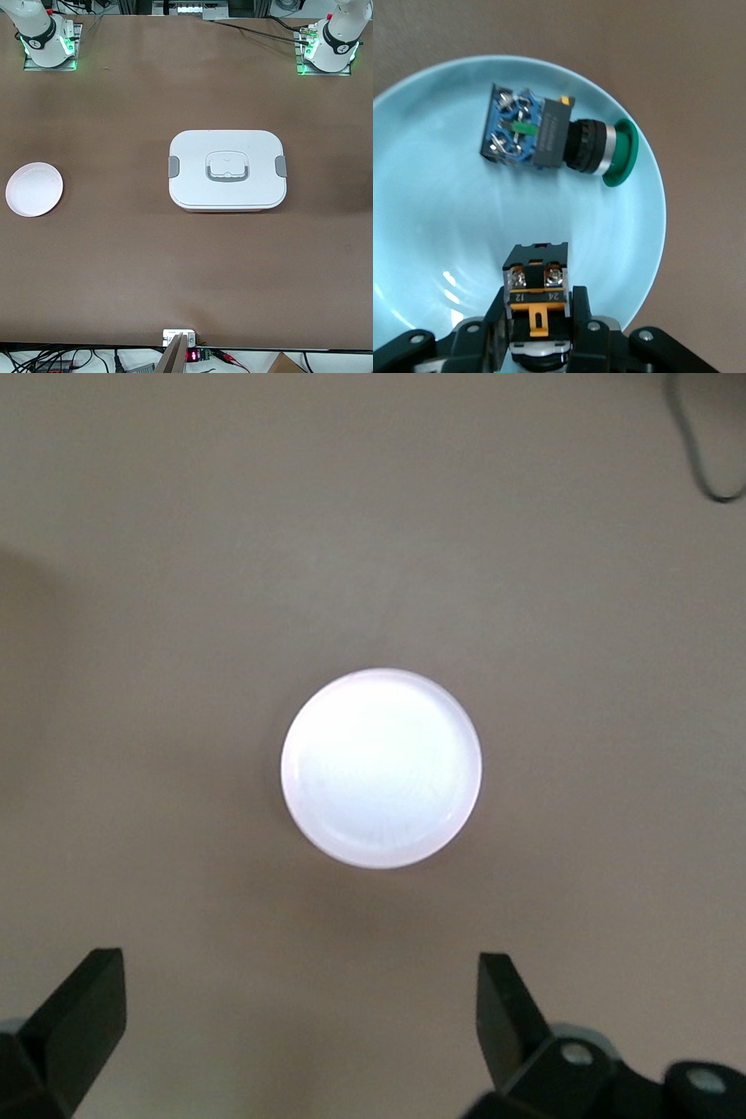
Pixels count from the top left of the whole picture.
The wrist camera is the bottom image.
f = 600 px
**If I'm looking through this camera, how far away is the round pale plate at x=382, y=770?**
57.6 cm

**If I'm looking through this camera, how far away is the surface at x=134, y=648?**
56.2 cm

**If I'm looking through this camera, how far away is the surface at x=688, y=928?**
60.0 cm

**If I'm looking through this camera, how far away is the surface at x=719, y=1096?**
9.4 cm

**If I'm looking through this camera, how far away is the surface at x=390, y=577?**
55.8 cm

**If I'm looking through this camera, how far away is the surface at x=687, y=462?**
54.9 cm

